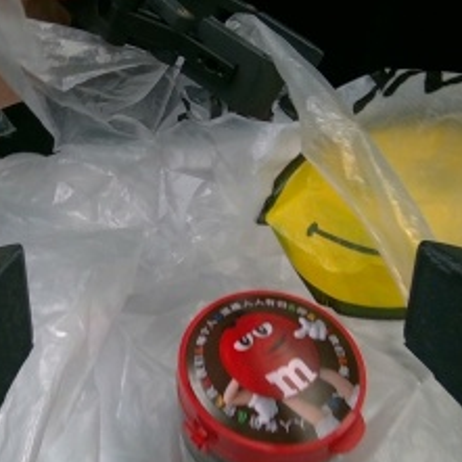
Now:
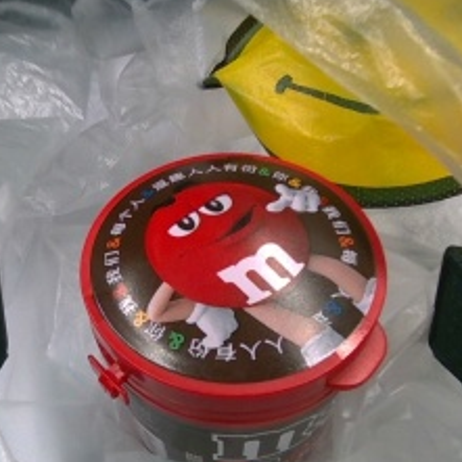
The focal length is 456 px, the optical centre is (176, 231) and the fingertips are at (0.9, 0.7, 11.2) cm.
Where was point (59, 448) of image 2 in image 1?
out of view
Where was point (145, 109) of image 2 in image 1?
[209, 223]
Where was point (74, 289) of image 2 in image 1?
[143, 370]
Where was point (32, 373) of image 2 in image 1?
[105, 428]
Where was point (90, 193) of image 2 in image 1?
[160, 279]
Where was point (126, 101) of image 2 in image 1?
[193, 212]
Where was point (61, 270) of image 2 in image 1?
[128, 350]
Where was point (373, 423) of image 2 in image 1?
out of view
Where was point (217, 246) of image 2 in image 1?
[264, 358]
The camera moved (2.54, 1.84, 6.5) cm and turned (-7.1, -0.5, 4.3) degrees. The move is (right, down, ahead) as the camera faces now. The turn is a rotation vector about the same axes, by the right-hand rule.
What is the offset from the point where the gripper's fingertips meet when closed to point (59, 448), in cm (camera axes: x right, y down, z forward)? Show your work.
Same point in image 1: out of view, so can't triangulate
Estimated depth ~ 14.4 cm
Right of the camera = (x - centre x) * depth / focal length = (59 - 176) * 14.4 / 456 = -3.7 cm
Down from the camera = (y - centre y) * depth / focal length = (448 - 231) * 14.4 / 456 = 6.9 cm
From the fingertips = (right, down, depth) - fingertips = (-3.7, 6.9, 14.4) - (0.9, 0.7, 11.2) = (-4.6, 6.2, 3.2) cm
Between the fingers? no
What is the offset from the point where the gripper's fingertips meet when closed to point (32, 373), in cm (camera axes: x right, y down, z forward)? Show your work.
Same point in image 1: (105, 428)
Lens distortion: small
Corrected for the turn = (105, 428) rotated by (7.1, 0.5, -4.3) degrees = (124, 368)
Disparity in x = 124 - 32 = 92 px
Pixels from centre = 124 - 176 = -52 px
Depth = (focal length * move right - pixels from centre * move ahead) / disparity = (456 * 2.54 - (-52) * 6.5) / 92 = (1158.24 - (-338)) / 92 = 1496.24 / 92 = 16.3 cm
Right of the camera = (x - centre x) * depth / focal length = (32 - 176) * 16.3 / 456 = -5.1 cm
Down from the camera = (y - centre y) * depth / focal length = (373 - 231) * 16.3 / 456 = 5.1 cm
From the fingertips = (right, down, depth) - fingertips = (-5.1, 5.1, 16.3) - (0.9, 0.7, 11.2) = (-6.0, 4.4, 5.1) cm
Between the fingers? no
